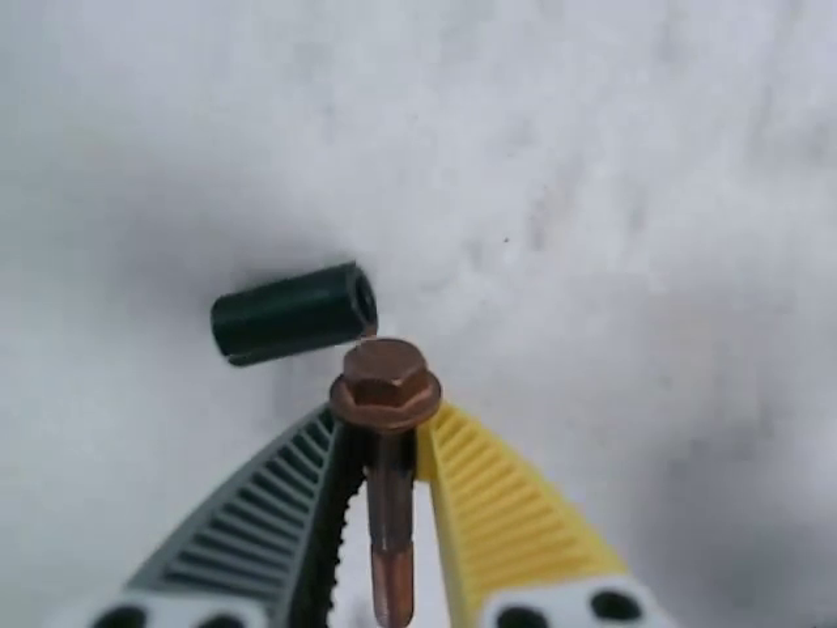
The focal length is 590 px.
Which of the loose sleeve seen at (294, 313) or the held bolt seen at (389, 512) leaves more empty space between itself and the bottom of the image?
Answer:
the loose sleeve
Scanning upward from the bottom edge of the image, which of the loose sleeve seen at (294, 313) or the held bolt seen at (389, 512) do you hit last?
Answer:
the loose sleeve
